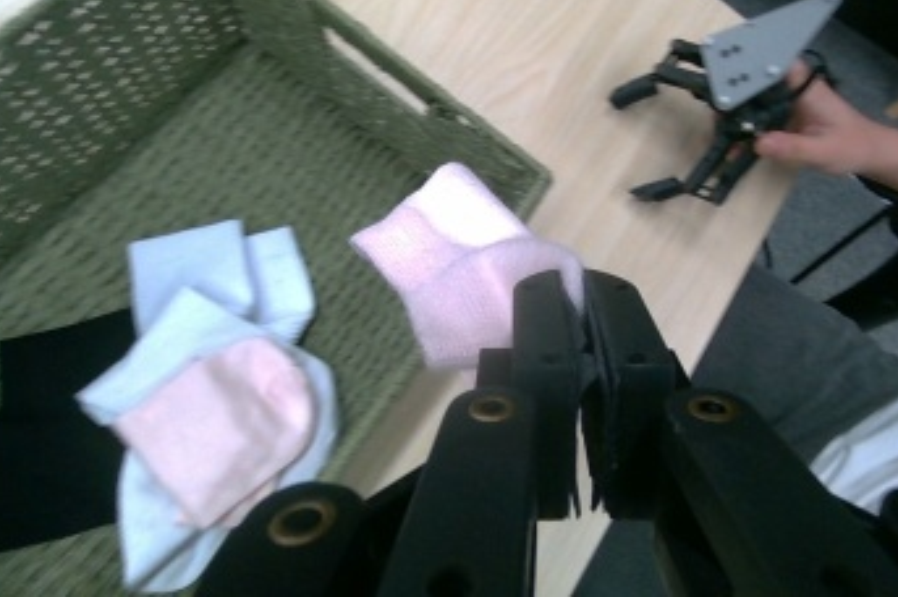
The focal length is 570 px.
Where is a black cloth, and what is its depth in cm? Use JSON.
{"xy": [40, 456], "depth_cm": 31.2}
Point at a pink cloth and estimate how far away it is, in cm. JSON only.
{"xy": [215, 433], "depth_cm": 32.0}
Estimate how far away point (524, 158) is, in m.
0.327
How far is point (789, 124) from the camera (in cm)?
43.5
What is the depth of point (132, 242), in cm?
36.8
